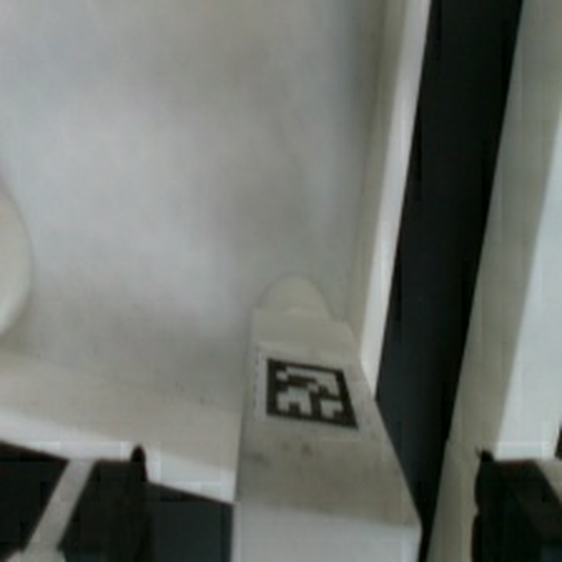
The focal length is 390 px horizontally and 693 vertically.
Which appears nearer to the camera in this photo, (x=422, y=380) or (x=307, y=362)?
(x=307, y=362)

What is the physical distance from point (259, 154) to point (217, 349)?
4.5 centimetres

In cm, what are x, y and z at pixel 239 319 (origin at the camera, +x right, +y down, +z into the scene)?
(-1.7, 0.9, 15.0)

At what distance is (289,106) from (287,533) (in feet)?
0.316

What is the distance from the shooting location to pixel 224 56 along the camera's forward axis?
0.137 metres

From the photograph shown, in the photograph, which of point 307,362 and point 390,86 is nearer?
point 307,362

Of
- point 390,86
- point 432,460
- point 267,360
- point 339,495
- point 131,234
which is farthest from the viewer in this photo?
point 432,460

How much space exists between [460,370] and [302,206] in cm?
7.5

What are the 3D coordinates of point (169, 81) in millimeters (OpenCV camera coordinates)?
(-40, -38, 138)

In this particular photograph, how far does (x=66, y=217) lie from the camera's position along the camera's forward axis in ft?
0.467

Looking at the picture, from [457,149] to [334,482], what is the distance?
107 mm

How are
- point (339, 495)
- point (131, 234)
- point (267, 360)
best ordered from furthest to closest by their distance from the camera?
point (131, 234) → point (267, 360) → point (339, 495)

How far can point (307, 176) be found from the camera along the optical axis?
14.4 cm

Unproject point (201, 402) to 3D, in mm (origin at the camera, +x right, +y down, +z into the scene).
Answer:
(-32, 28, 154)

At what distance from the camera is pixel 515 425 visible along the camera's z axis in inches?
5.24

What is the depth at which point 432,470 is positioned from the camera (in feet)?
0.541

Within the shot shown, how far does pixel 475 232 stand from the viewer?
0.152 m

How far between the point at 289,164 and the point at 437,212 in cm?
5.7

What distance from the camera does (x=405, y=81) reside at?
115mm

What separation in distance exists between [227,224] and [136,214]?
0.032 m

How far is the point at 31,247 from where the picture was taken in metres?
0.141

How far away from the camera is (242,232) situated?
146 mm

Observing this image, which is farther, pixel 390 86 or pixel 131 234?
pixel 131 234
